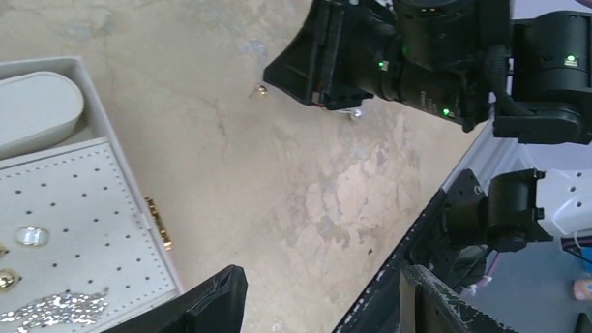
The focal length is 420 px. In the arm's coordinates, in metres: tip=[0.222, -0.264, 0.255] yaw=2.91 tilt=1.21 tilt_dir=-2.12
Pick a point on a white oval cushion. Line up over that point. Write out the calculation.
White oval cushion: pixel (6, 118)
Going straight down, the gripper lands at: (147, 296)
Offset right in the image ≈ -0.104 m
Offset up in the image ≈ 0.087 m
Image right, in the arm's axes = (cos(yaw), sin(yaw)) = (cos(2.91), sin(2.91)) = (-0.973, 0.230)
Image up, in the arm's axes = (-sin(yaw), cos(yaw)) = (-0.230, -0.973)
Move = offset right × image right + offset up × image up = -0.104 × (-0.973, 0.230) + 0.087 × (-0.230, -0.973) = (0.081, -0.109) m
New position = tip + move = (0.222, -0.264) + (0.081, -0.109) = (0.303, -0.373) m
Length of the move = √(0.081² + (-0.109)²) = 0.136 m
Lined up before the move (within 0.02 m)? 0.136 ≥ 0.02, so no
